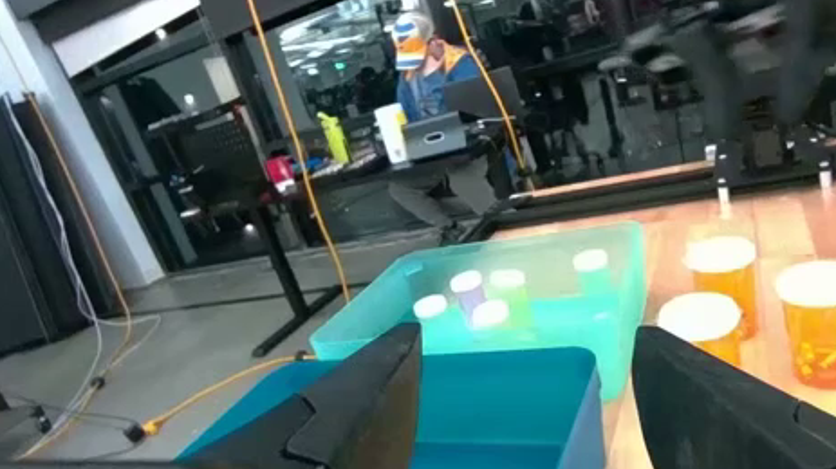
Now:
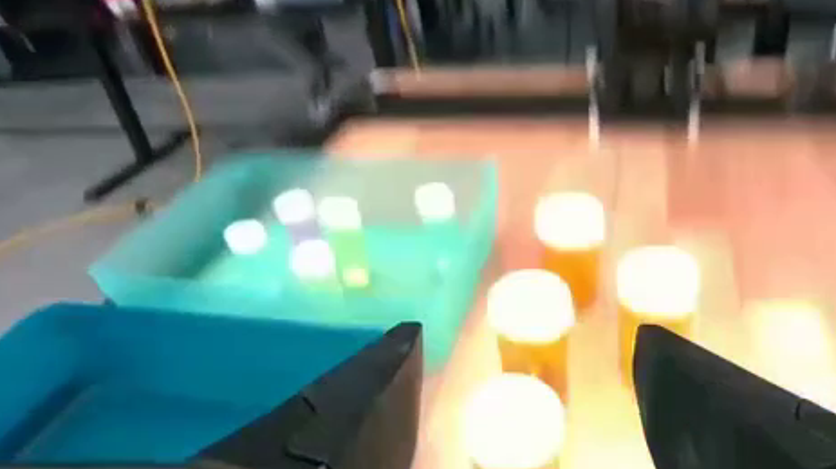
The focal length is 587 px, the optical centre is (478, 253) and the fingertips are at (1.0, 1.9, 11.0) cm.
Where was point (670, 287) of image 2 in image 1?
out of view
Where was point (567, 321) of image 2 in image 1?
[738, 325]
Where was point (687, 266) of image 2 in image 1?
out of view
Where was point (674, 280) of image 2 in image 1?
out of view
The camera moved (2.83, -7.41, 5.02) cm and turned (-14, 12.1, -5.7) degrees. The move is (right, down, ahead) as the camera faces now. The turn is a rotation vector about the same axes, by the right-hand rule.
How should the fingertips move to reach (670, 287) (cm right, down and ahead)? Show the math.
In image 1: out of view, so can't triangulate
Depth ≈ 34.2 cm
Right of the camera = (x - centre x) × depth / focal length = (670 - 478) × 34.2 / 587 = 11.2 cm
Down from the camera = (y - centre y) × depth / focal length = (287 - 253) × 34.2 / 587 = 2.0 cm
Offset = (right, down, depth) - fingertips = (11.2, 2.0, 34.2) - (1.0, 1.9, 11.0) = (10.2, 0.1, 23.2) cm
Would the fingertips close on that exact spot? no
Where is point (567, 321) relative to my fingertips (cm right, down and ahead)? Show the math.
In image 1: (738, 325)
Lens distortion: small
Without the rotation = (738, 325) rotated by (14, -12.1, 5.7) degrees = (599, 198)
Shift in y = 198 - 321 = -123 px
Pixels from centre = 198 - 253 = -55 px
Depth = (focal length × move down - pixels from centre × move ahead) / shift = (587 × (-7.41) - (-55) × 5.02) / (-123) = (-4349.67 - (-276.1)) / (-123) = -4073.57 / (-123) = 33.1 cm
Right of the camera = (x - centre x) × depth / focal length = (567 - 478) × 33.1 / 587 = 5.0 cm
Down from the camera = (y - centre y) × depth / focal length = (321 - 253) × 33.1 / 587 = 3.8 cm
Offset = (right, down, depth) - fingertips = (5.0, 3.8, 33.1) - (1.0, 1.9, 11.0) = (4.0, 1.9, 22.1) cm
Would the fingertips close on that exact spot? no
